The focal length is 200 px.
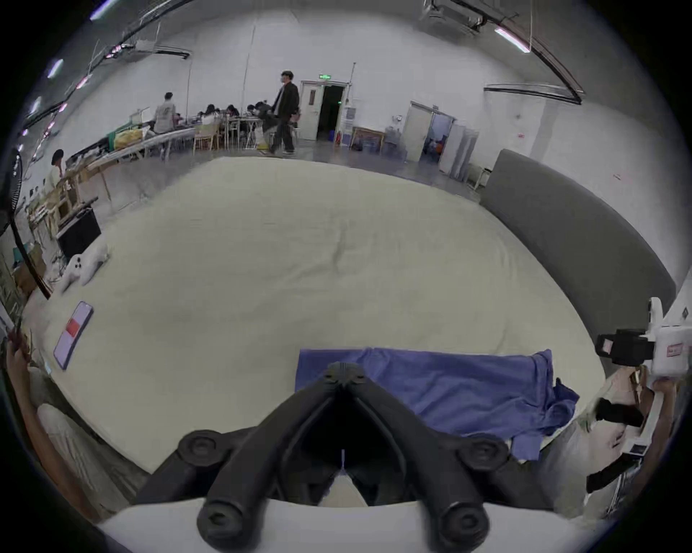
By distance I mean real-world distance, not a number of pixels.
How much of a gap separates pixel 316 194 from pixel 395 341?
0.622 metres

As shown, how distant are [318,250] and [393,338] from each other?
0.264 meters

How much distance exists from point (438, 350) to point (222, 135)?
6098 millimetres

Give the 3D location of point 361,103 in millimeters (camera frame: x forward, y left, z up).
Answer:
(5001, -484, 5611)

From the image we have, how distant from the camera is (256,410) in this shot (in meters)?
0.209

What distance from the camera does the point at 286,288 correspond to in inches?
14.66

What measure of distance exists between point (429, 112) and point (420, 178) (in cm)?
336.6

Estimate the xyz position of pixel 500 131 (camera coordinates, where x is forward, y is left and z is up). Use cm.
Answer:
(505.8, -599.7, 566.5)

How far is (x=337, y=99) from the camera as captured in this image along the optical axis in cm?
506.0

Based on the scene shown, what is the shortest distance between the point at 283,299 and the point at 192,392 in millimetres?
218

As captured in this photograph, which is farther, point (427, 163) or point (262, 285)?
point (427, 163)

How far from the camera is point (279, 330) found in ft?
1.001

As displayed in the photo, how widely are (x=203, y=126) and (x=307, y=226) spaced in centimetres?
526.7

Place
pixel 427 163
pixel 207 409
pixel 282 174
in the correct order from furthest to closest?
1. pixel 427 163
2. pixel 282 174
3. pixel 207 409

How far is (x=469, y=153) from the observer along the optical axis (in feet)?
16.652

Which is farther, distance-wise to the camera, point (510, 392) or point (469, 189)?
point (469, 189)

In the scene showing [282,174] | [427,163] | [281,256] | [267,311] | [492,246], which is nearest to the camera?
[267,311]

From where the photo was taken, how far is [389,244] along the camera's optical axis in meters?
0.554

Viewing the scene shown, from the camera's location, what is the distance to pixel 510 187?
3.224 feet

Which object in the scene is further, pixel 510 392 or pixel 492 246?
pixel 492 246

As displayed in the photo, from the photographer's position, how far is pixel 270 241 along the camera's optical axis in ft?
1.544

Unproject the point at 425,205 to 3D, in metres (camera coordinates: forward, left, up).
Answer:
(0.898, -0.382, 0.347)

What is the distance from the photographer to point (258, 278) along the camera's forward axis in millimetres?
375
